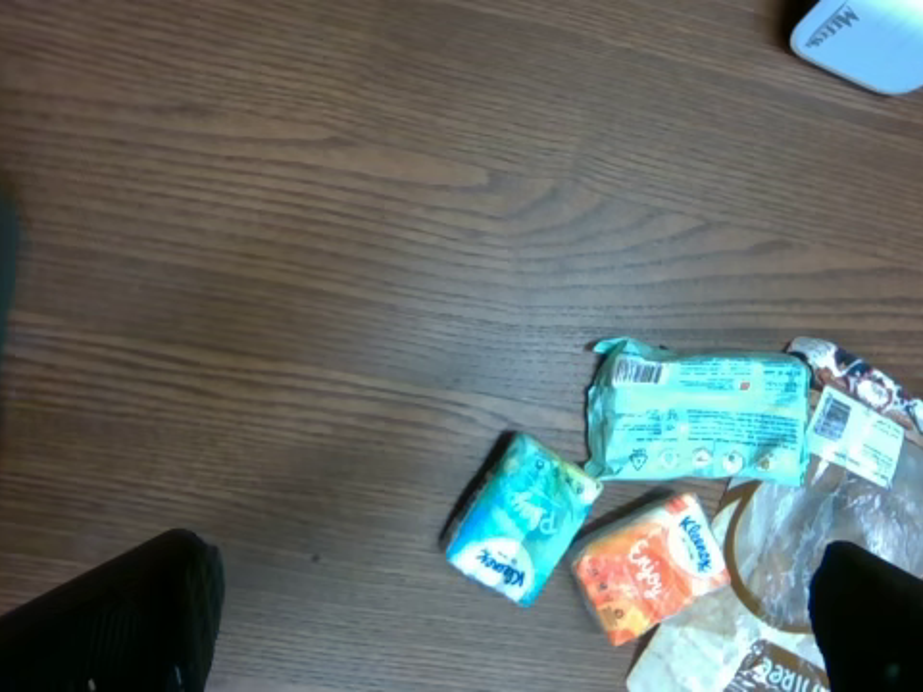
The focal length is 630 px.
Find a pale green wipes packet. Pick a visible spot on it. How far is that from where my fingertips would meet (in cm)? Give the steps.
Where the fingertips would meet: at (503, 568), depth ≈ 9.5 cm
Pale green wipes packet: at (697, 416), depth ≈ 33.1 cm
Ahead = object depth − fingertip depth = 33.1 − 9.5 = 23.6 cm
Right of the fingertips ≈ 10.0 cm
Down from the fingertips ≈ 0.3 cm
Total distance = √(ahead² + right² + down²) = √(23.6² + 10.0² + 0.3²) = 25.6 cm
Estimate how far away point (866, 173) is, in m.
0.383
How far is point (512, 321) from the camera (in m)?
0.342
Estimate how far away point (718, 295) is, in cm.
36.4
